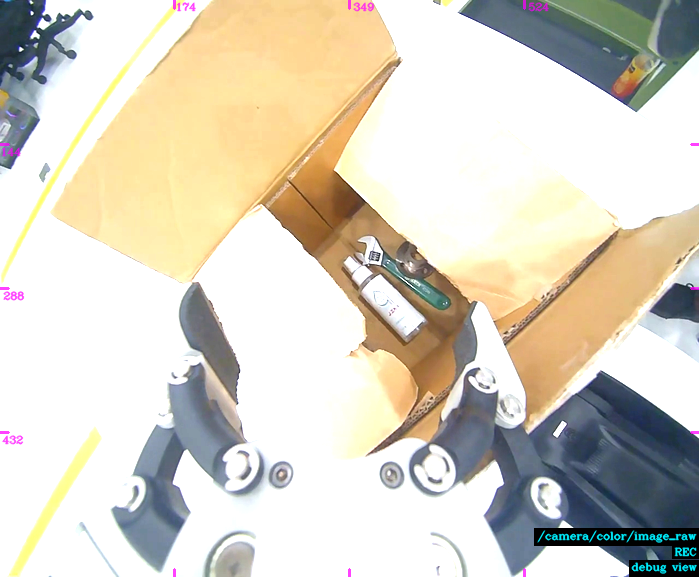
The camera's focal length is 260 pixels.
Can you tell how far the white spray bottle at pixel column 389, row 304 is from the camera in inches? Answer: 13.3 inches, roughly.
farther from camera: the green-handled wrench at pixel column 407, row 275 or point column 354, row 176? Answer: The green-handled wrench at pixel column 407, row 275, it's more distant.
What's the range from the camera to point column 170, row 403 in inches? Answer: The depth is 2.8 inches.
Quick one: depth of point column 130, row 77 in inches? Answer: Depth: 56.2 inches.
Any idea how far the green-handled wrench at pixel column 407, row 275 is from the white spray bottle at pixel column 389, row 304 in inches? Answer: I get 2.1 inches.
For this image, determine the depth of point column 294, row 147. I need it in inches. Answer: Roughly 9.9 inches.
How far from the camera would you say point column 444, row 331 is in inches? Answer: That's 13.6 inches.
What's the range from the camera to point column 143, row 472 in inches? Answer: I'd estimate 2.8 inches.
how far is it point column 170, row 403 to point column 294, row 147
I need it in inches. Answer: approx 9.8 inches
